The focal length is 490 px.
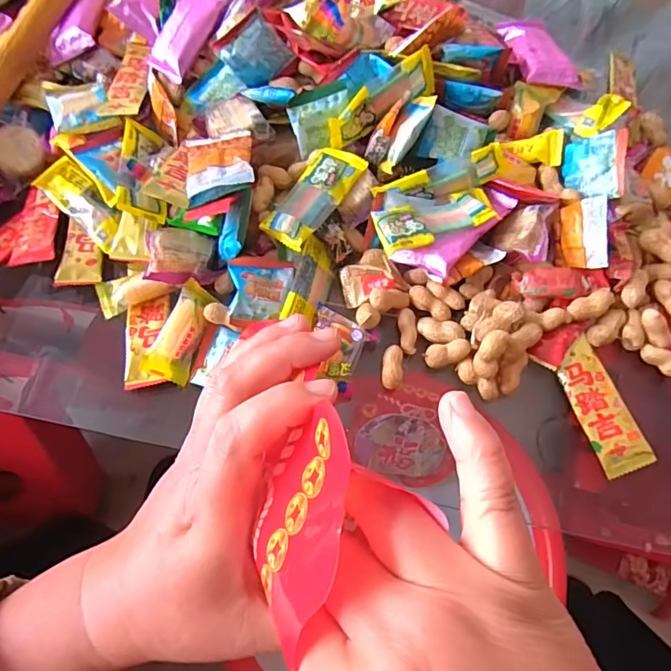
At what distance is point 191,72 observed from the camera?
1.353ft

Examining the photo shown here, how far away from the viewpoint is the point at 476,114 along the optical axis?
400mm

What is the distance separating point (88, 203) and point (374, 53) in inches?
9.95

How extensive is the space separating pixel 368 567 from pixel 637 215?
352 mm

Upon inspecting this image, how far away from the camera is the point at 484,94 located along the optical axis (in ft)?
1.255

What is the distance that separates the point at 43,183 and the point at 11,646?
12.86 inches

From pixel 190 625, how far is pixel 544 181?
378 mm

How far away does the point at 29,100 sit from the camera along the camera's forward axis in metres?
0.410

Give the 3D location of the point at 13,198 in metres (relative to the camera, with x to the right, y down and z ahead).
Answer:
(-0.266, -0.113, 0.402)

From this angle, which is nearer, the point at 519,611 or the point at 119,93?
the point at 519,611

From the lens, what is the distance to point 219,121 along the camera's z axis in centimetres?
38.0

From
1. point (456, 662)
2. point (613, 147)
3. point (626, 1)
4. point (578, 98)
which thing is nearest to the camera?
point (456, 662)

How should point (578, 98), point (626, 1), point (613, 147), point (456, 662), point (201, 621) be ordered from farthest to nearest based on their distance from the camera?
point (626, 1), point (578, 98), point (613, 147), point (201, 621), point (456, 662)

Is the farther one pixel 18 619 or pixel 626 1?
pixel 626 1

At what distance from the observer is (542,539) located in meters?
0.529

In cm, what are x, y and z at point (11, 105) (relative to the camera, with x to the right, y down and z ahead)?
(-27.5, -19.5, 41.3)

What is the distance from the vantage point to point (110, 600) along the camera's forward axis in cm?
21.2

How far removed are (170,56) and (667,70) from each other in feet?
2.751

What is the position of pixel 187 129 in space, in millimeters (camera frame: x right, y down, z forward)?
(-122, -169, 399)

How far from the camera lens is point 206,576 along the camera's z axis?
196 mm

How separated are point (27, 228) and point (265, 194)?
0.189 m

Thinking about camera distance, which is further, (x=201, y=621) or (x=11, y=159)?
(x=11, y=159)

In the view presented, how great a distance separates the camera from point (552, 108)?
1.300ft
